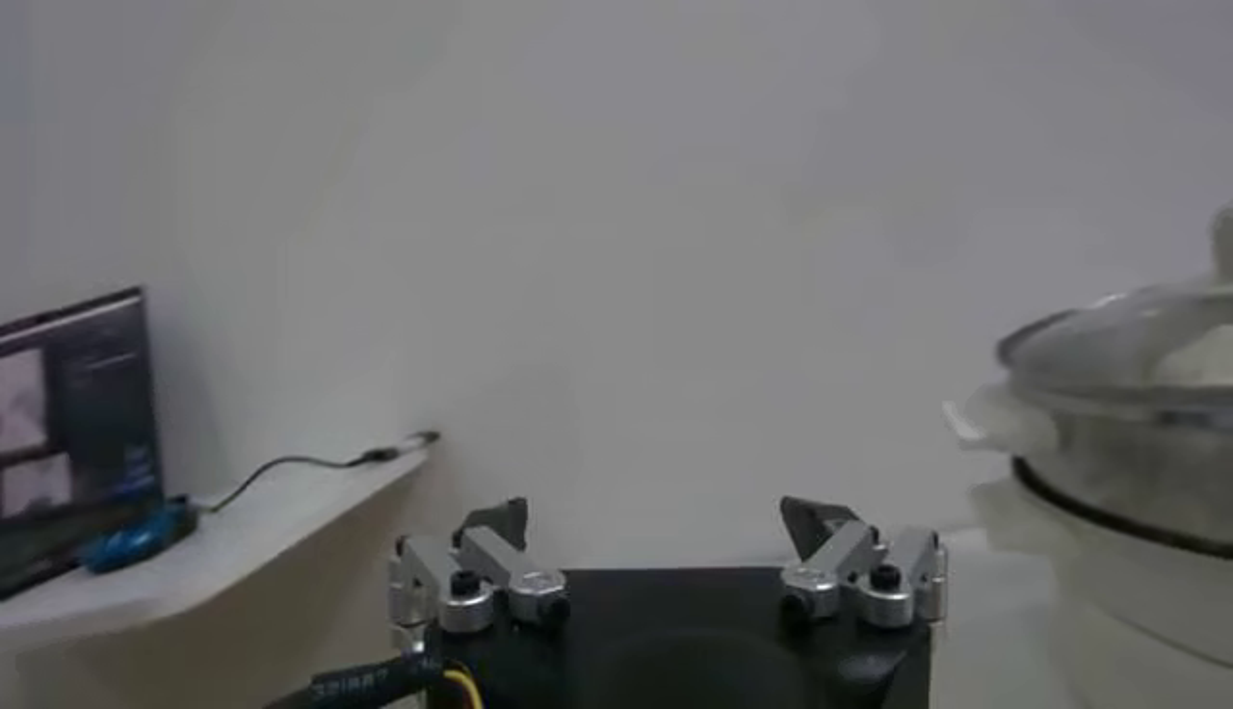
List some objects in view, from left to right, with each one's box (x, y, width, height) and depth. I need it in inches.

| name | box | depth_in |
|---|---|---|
| black laptop | [0, 289, 162, 308] | 28.2 |
| blue computer mouse | [79, 497, 119, 77] | 20.1 |
| black cable | [206, 432, 235, 80] | 27.1 |

